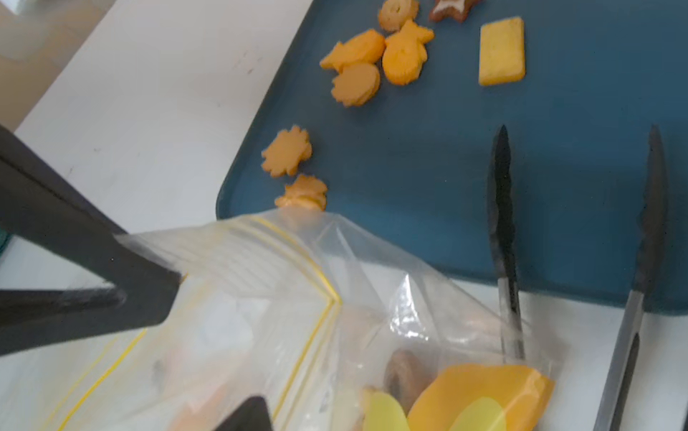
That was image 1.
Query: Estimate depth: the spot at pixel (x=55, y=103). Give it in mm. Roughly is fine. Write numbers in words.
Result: Six hundred ninety-four millimetres.
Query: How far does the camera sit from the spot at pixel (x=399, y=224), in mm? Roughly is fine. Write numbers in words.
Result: Three hundred forty-seven millimetres.
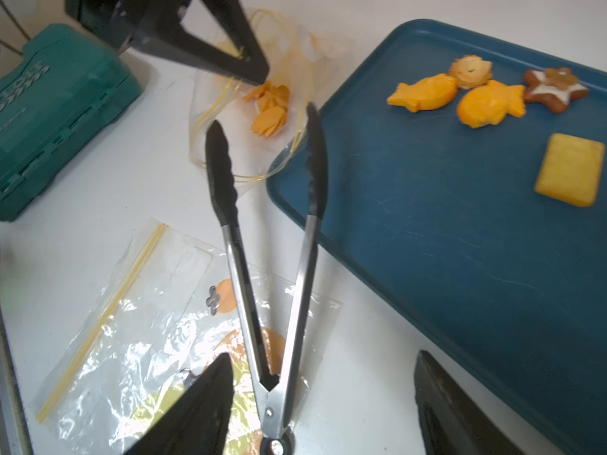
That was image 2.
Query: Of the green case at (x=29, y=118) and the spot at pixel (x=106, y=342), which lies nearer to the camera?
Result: The spot at pixel (x=106, y=342).
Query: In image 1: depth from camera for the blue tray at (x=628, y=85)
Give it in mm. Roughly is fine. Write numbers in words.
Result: Two hundred ninety-one millimetres.
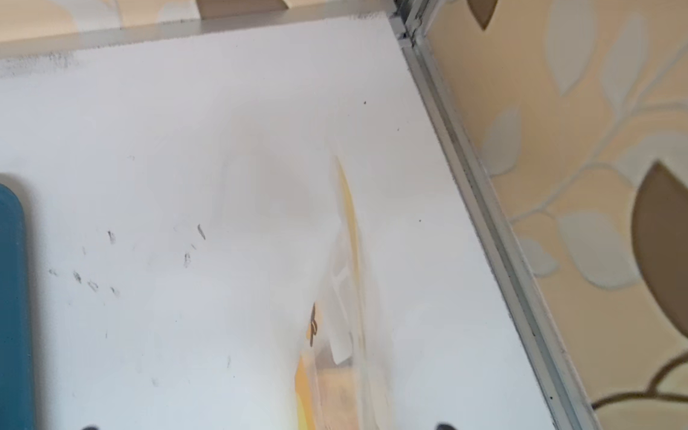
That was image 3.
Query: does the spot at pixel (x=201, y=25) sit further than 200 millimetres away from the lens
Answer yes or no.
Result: Yes.
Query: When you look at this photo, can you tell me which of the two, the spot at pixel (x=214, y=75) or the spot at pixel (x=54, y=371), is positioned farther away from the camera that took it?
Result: The spot at pixel (x=214, y=75).
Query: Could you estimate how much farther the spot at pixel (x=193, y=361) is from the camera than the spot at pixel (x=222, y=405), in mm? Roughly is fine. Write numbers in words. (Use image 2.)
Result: One hundred thirty-four millimetres.
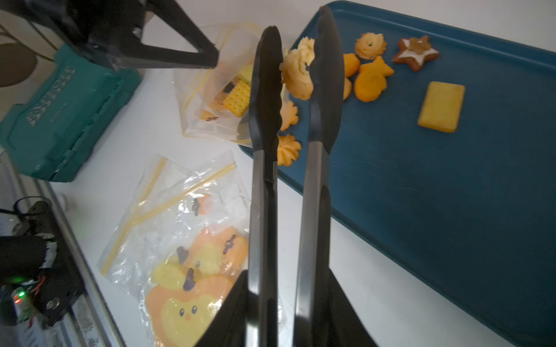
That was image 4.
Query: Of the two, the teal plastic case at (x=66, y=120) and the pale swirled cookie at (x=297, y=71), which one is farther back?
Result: The teal plastic case.
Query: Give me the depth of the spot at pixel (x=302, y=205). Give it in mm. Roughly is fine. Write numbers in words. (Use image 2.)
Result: Two hundred forty-five millimetres.
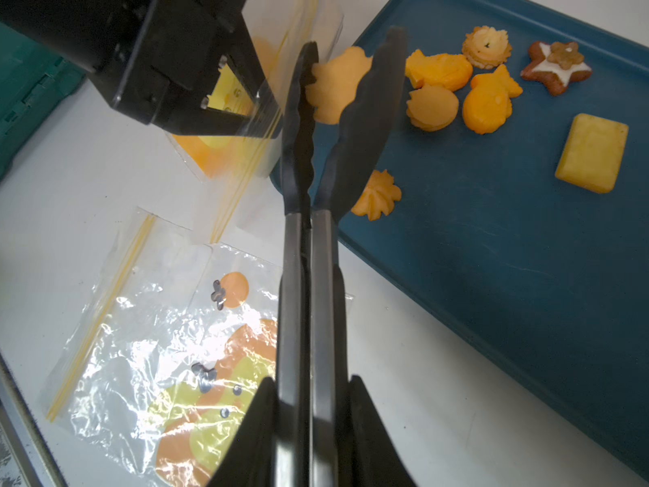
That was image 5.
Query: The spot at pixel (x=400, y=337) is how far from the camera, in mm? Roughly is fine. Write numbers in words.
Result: Two hundred fourteen millimetres.
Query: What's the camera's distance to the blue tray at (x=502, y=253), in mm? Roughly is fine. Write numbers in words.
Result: Two hundred nineteen millimetres.
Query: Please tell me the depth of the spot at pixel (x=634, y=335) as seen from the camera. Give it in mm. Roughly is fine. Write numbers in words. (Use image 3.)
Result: Three hundred ten millimetres.
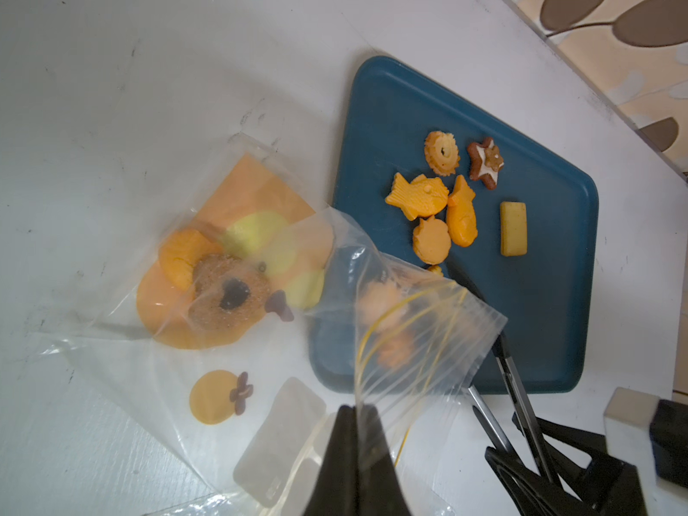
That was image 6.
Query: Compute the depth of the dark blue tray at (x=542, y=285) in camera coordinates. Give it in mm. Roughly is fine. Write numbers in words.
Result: Three hundred thirty-eight millimetres.
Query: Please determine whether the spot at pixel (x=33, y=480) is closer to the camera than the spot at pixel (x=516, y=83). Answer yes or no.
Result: Yes.
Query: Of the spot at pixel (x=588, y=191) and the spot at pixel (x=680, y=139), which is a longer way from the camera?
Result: The spot at pixel (x=680, y=139).
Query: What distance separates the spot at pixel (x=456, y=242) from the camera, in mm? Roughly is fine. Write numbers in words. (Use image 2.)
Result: One hundred ninety-eight millimetres.
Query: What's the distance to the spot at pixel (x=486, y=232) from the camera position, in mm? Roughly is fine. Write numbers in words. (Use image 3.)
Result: Three hundred sixty-nine millimetres.
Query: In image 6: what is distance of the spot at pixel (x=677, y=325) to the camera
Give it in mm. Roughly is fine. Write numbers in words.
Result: Five hundred seven millimetres.
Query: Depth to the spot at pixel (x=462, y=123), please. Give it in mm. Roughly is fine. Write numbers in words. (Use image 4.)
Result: Two hundred twenty-two millimetres.
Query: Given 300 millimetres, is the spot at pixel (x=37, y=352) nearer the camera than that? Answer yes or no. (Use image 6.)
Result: Yes.
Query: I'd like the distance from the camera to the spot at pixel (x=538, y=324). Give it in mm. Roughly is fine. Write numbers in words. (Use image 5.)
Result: Two hundred seven millimetres.
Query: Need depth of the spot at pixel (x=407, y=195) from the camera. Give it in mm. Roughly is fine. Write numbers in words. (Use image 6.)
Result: Two hundred forty-seven millimetres.
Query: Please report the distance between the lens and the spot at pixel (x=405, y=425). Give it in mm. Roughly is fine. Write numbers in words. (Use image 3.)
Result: Two hundred ninety-four millimetres.
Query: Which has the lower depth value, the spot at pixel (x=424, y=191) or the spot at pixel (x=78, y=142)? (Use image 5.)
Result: The spot at pixel (x=424, y=191).
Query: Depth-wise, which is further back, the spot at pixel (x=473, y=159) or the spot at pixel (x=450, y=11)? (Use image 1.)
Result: The spot at pixel (x=450, y=11).
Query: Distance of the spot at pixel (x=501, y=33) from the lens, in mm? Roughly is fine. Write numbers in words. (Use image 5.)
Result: Two hundred fifty-four millimetres.
